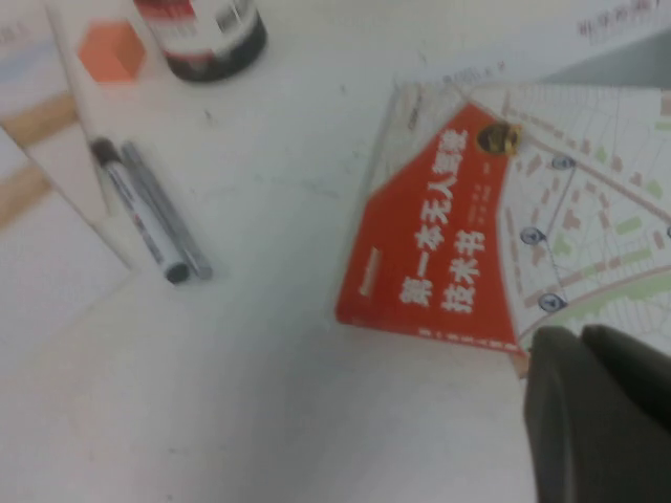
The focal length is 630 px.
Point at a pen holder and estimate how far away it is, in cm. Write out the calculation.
Position in the image: (204, 36)
Edge pixels: (156, 41), (265, 41)
Apparent size = 265 - 156 = 109 px
Physical size ≈ 8.5 cm
Depth = focal length * physical size / apparent size = 630 * 8.5 / 109 = 49.1 cm
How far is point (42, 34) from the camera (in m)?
0.583
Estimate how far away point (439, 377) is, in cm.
34.4
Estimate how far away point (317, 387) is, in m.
0.356
